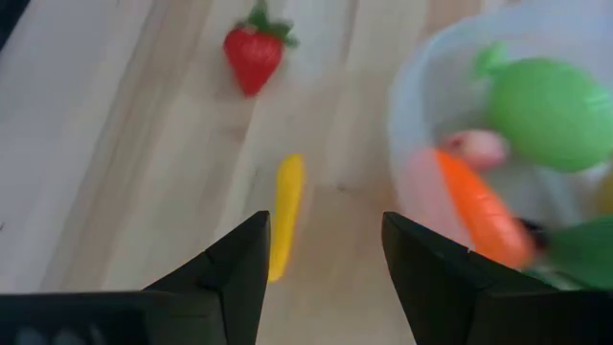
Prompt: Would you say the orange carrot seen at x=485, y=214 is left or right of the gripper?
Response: Pretty sure it's right.

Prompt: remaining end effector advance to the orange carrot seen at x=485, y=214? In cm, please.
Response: Close to 2.5 cm.

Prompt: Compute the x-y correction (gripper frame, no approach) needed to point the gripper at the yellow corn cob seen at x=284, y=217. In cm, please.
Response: You'd move 2.1 cm to the left and 2.2 cm down.

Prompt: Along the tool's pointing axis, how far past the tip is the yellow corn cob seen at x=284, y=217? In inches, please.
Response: That'd be 1.8 in.

